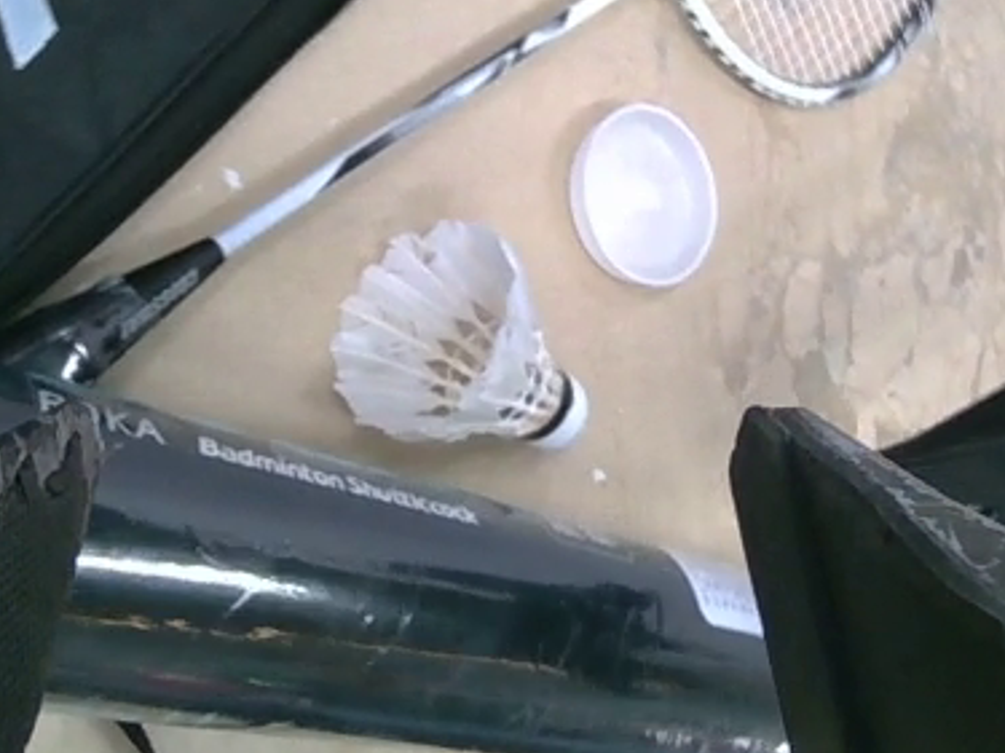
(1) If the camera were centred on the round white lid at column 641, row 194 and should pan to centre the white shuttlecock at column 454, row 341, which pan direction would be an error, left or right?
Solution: right
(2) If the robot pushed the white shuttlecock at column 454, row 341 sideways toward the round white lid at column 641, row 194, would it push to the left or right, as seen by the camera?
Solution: right
